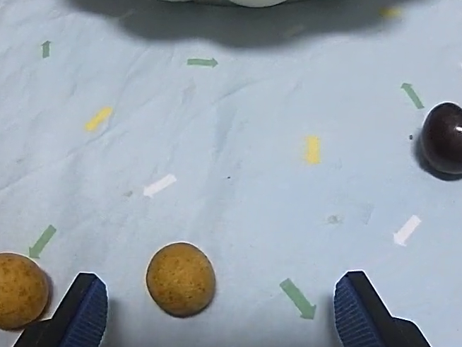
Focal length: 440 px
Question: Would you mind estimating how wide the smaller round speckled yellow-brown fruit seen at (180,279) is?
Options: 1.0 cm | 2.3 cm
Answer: 2.3 cm

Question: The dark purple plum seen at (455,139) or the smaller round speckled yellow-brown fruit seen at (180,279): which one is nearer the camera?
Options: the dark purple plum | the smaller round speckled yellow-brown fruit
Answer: the smaller round speckled yellow-brown fruit

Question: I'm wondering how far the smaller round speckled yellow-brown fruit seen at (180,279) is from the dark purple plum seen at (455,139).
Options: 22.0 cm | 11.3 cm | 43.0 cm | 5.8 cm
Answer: 11.3 cm

